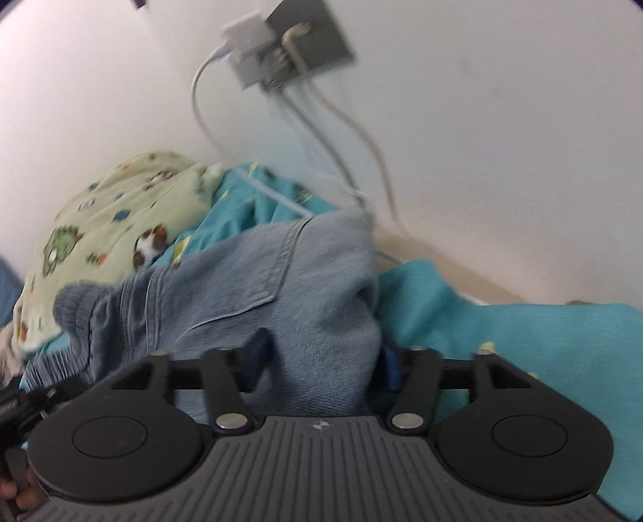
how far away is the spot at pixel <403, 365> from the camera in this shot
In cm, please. 8.8
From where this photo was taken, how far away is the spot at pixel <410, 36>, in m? 0.149
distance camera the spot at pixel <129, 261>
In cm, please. 52.5
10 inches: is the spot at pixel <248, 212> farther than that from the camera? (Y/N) Y.
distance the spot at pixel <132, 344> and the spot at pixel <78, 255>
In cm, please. 65.0
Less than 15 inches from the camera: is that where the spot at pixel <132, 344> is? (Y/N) Y.
